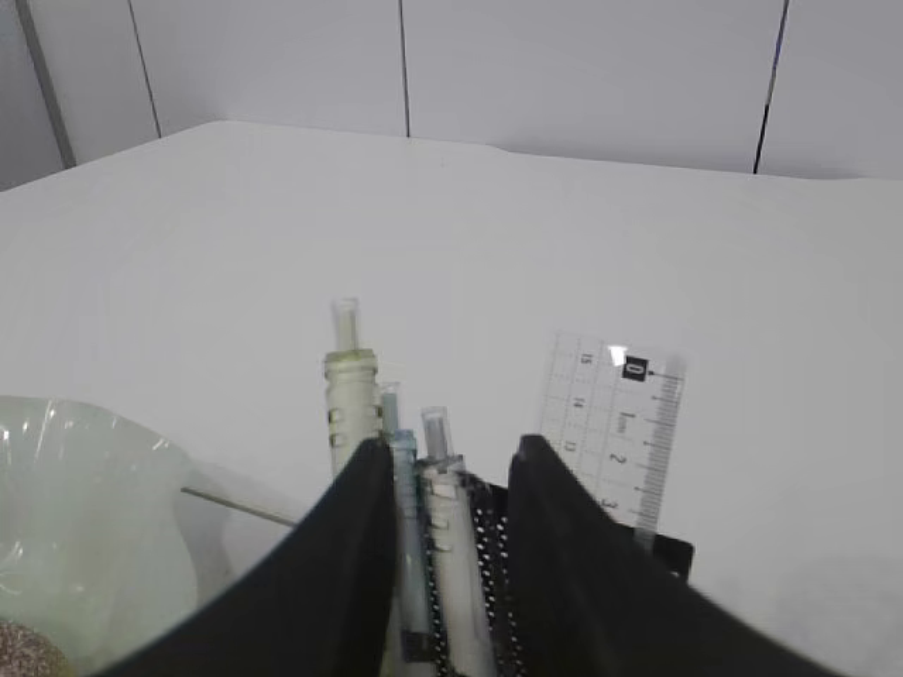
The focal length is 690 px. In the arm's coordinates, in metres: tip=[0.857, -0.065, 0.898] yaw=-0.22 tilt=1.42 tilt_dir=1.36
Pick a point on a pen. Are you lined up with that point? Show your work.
Pen: pixel (456, 545)
Spot straight below the gripper: (451, 634)
Error right in the picture ≈ 0.002 m
Error up in the picture ≈ 0.013 m
Picture right, in the arm's axes = (cos(yaw), sin(yaw)) = (cos(-0.22), sin(-0.22)) = (0.976, -0.218)
Picture up, in the arm's axes = (-sin(yaw), cos(yaw)) = (0.218, 0.976)
Move = error right · picture right + error up · picture up = 0.002 · (0.976, -0.218) + 0.013 · (0.218, 0.976) = (0.005, 0.012) m
Goal = tip + move = (0.857, -0.065) + (0.005, 0.012) = (0.862, -0.053) m
Length of the move = √(0.005² + 0.012²) = 0.013 m
Lined up (within 0.02 m)? 0.013 < 0.02, so yes
